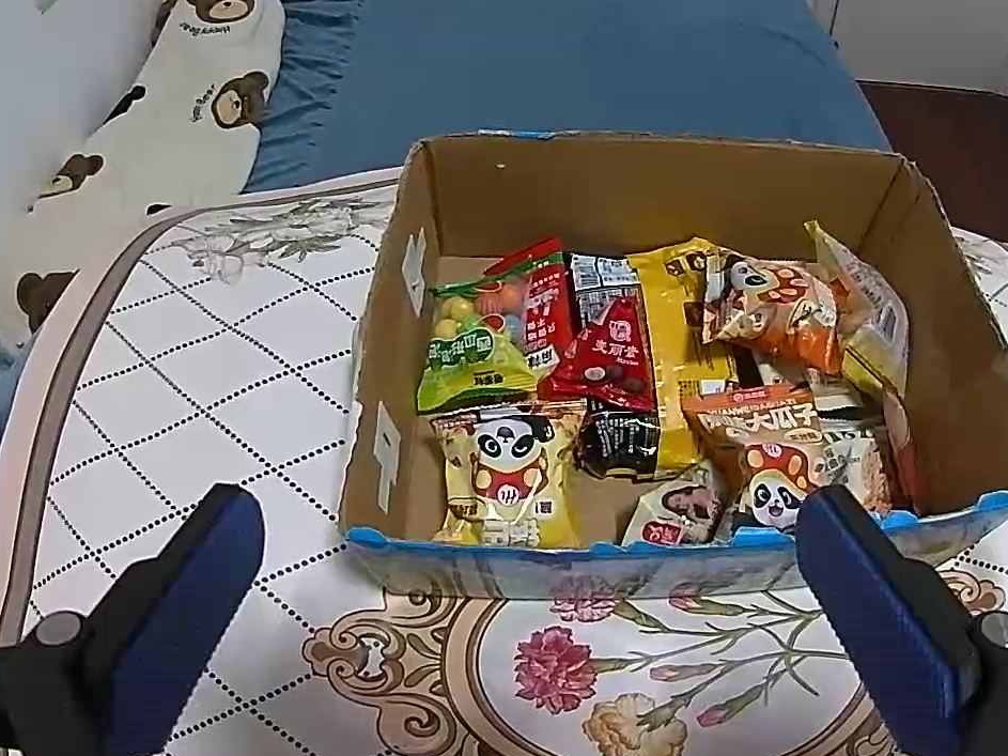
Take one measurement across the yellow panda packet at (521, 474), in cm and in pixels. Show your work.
Physical size: about 6.6 cm
Endpoints: (445, 474), (570, 474)
Size in the image = 570 - 445 = 125 px
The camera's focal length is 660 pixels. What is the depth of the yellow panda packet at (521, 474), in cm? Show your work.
Depth = focal length * physical size / size in the image = 660 * 6.6 / 125 = 34.8 cm
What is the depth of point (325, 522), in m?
0.330
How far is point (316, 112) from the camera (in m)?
1.157
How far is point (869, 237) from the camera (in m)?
0.432
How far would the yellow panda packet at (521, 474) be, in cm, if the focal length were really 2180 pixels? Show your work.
Depth = focal length * physical size / size in the image = 2180 * 6.6 / 125 = 115.1 cm
